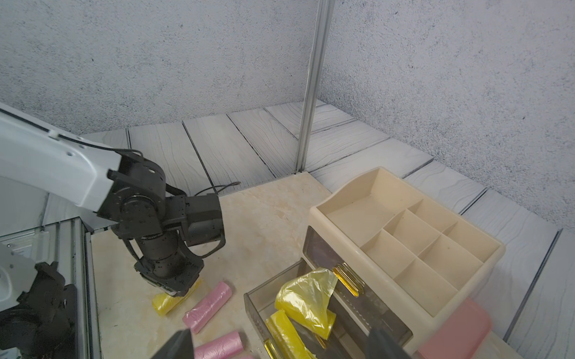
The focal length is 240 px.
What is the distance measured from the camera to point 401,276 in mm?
296

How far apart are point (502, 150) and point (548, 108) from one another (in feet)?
0.28

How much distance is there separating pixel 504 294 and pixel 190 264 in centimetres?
63.6

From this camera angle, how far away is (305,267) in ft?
1.37

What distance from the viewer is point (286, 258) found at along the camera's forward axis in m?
0.58

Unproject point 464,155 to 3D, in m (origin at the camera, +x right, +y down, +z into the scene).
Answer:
(0.373, -0.046, 0.513)

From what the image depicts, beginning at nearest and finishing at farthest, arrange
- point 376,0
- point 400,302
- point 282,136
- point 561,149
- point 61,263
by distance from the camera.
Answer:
point 400,302
point 561,149
point 61,263
point 376,0
point 282,136

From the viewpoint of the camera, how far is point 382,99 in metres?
0.63

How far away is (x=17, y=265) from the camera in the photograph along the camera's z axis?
0.30 m

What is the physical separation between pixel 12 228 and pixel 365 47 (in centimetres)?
94.9

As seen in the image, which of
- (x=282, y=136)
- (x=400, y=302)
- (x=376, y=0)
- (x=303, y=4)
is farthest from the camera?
(x=282, y=136)

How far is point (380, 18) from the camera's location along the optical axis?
586mm

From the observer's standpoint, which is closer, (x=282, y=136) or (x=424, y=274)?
(x=424, y=274)

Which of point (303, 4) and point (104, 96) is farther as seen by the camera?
point (303, 4)

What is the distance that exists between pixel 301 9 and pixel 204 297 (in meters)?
0.71

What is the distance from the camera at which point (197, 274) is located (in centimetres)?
39.8

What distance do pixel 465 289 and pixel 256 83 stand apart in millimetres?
646

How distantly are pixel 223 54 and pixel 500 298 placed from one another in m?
0.82

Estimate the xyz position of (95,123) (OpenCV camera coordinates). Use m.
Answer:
(-0.432, -0.116, 0.532)

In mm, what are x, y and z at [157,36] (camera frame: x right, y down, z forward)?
(-277, -280, 515)

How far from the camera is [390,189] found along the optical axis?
0.40 metres

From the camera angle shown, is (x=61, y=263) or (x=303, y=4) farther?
(x=303, y=4)

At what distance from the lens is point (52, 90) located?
0.47m
